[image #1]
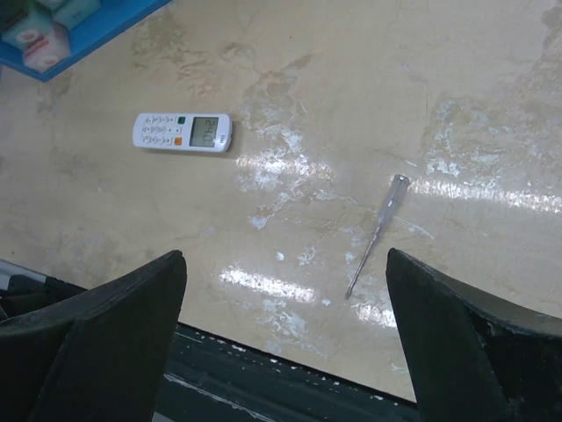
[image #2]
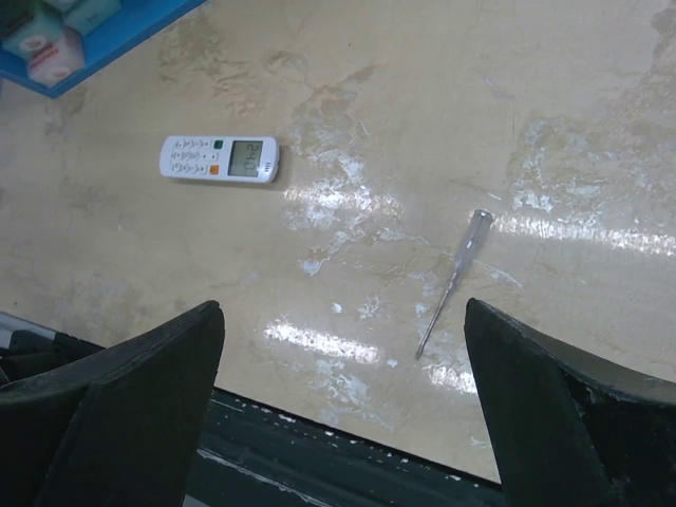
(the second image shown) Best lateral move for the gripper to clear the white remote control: right.
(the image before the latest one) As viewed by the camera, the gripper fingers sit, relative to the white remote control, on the right.
